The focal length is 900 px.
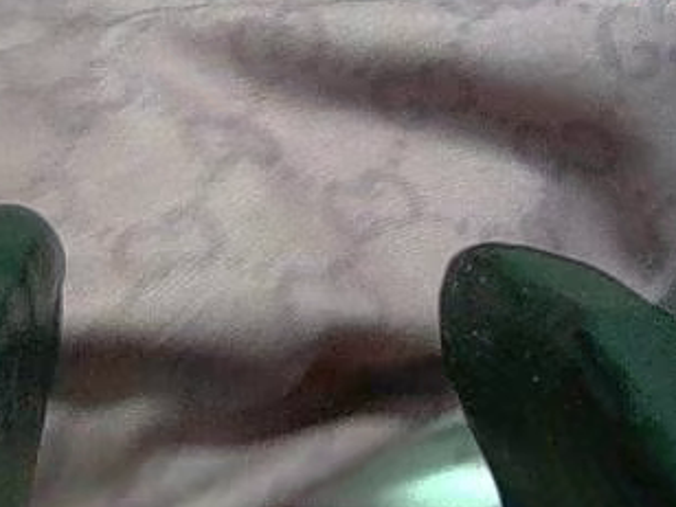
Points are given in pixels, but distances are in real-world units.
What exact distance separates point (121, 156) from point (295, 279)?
44mm

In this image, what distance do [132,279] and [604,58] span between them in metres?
0.090

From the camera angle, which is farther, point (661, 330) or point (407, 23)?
point (407, 23)

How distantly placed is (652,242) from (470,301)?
0.086 metres

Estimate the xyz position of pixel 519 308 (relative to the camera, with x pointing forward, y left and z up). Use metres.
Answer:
(0.088, -0.017, -0.005)

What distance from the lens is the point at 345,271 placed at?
0.155 m

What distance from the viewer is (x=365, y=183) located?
167 mm

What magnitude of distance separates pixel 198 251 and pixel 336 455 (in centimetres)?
4.2

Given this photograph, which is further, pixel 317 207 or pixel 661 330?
pixel 317 207

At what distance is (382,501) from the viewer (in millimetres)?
162

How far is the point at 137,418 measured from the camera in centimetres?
14.5

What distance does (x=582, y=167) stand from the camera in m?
0.171

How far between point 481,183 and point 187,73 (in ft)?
0.204

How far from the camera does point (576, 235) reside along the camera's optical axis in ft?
0.560

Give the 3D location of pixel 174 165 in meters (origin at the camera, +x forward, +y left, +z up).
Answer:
(0.164, 0.031, 0.016)

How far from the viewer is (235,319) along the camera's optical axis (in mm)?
146

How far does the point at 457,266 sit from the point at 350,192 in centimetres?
6.0

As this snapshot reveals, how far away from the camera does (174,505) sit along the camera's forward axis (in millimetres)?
149

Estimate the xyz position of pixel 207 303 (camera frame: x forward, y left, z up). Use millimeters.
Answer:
(147, 22, -8)

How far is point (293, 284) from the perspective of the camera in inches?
5.91
